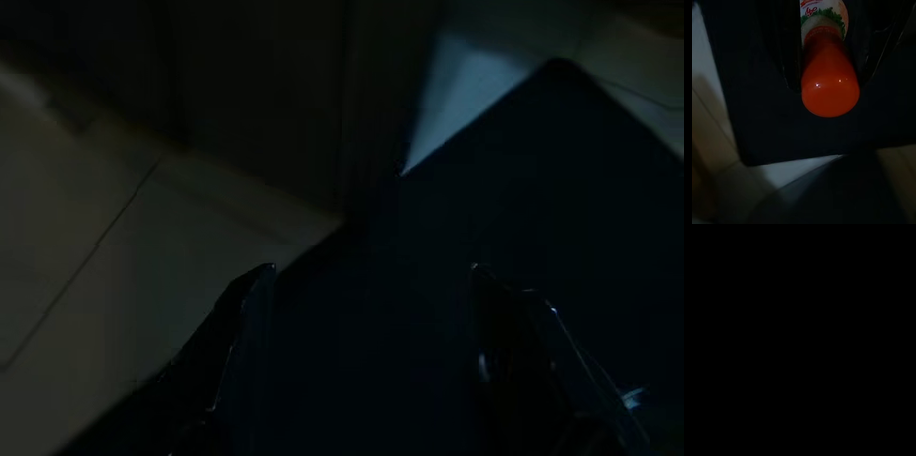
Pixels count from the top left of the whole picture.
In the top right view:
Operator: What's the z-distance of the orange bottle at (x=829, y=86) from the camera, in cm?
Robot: 7 centimetres
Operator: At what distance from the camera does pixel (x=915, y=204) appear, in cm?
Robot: 78 centimetres
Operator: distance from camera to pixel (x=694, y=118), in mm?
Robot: 823 millimetres
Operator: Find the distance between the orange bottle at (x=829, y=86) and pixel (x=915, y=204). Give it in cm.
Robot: 94 centimetres
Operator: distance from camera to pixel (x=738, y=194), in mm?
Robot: 856 millimetres
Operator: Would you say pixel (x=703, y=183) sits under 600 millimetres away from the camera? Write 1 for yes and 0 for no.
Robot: 0
